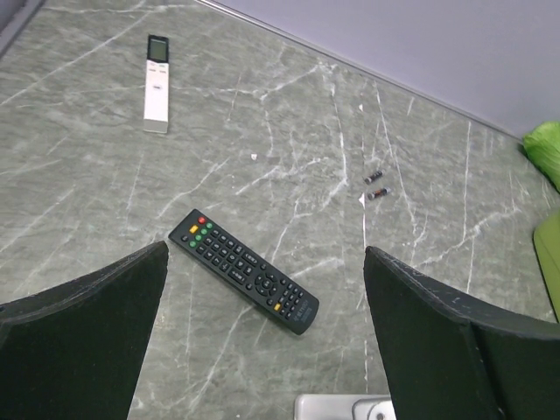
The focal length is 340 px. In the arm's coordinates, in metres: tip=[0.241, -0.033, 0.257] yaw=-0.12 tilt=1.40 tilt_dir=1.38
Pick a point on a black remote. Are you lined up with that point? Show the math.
Black remote: at (206, 241)
Spot straight below the gripper: (182, 336)
Error right in the image ≈ 0.010 m
Error up in the image ≈ 0.101 m
Image right, in the arm's axes = (cos(yaw), sin(yaw)) = (cos(-0.12), sin(-0.12)) = (0.993, -0.120)
Image up, in the arm's axes = (-sin(yaw), cos(yaw)) = (0.120, 0.993)
Move = error right × image right + error up × image up = 0.010 × (0.993, -0.120) + 0.101 × (0.120, 0.993) = (0.022, 0.099) m
Goal = tip + move = (0.241, -0.033) + (0.022, 0.099) = (0.263, 0.066) m
Distance to move = √(0.022² + 0.099²) = 0.101 m
Lined up (within 0.02 m)? 0.101 ≥ 0.02, so no
